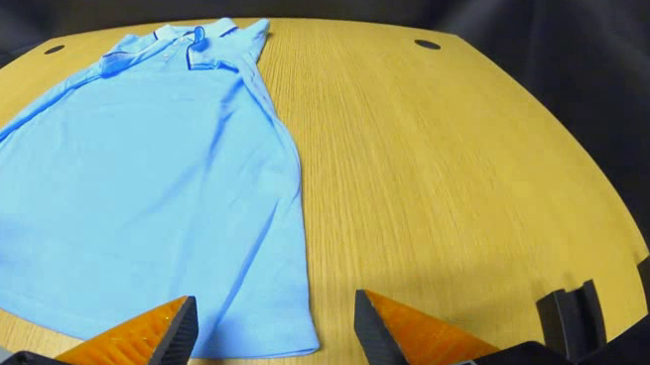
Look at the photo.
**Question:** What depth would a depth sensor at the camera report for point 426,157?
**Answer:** 29.5 cm

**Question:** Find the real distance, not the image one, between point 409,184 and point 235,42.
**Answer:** 41.1 cm

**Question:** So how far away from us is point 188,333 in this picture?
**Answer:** 11.8 cm

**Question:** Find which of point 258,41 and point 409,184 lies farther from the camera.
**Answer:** point 258,41

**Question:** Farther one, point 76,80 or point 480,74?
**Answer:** point 480,74

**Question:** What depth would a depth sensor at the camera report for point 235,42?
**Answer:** 47.6 cm

